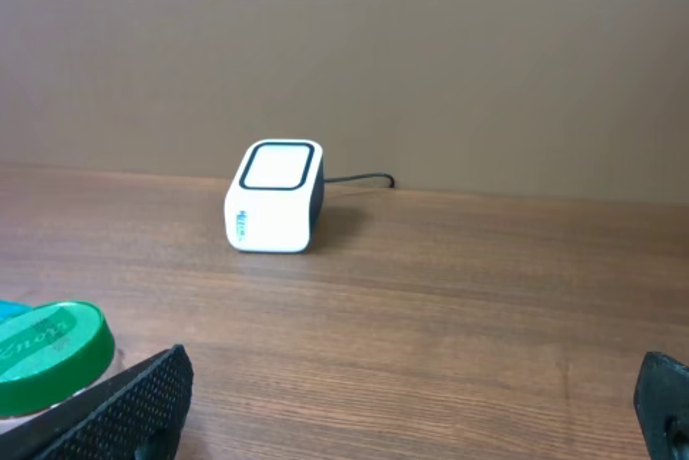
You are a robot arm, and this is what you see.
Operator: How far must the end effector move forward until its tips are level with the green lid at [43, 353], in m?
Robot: 0.114 m
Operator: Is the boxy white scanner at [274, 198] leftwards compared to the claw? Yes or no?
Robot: yes
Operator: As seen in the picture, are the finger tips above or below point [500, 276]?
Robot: below
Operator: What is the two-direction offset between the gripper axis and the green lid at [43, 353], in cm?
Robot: left 19.7 cm and down 10.2 cm
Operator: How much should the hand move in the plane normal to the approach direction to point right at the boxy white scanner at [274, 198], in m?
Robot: left 0.148 m and down 0.123 m
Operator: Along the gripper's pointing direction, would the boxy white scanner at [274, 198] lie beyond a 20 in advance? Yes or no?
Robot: no
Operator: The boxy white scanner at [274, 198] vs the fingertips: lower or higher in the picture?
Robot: higher
